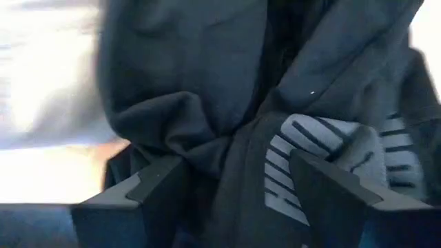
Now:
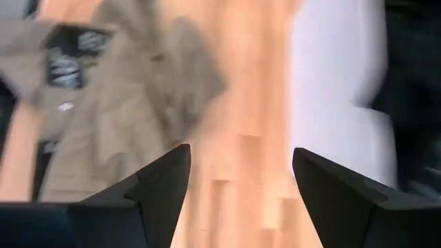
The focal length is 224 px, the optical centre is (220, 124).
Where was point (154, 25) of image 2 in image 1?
out of view
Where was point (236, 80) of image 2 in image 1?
out of view
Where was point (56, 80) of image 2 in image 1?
out of view
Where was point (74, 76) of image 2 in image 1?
out of view
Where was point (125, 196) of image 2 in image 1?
on the gripper
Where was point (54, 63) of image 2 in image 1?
out of view
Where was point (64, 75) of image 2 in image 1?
out of view
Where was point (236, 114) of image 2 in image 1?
out of view
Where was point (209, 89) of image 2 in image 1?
out of view
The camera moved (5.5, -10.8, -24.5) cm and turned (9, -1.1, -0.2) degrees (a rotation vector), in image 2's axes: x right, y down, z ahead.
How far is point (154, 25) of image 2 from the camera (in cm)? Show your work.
In image 1: out of view, so can't triangulate
Depth by eye ≈ 41.8 cm
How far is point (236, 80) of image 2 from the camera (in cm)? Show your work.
In image 1: out of view, so can't triangulate
Depth by eye ≈ 42.9 cm
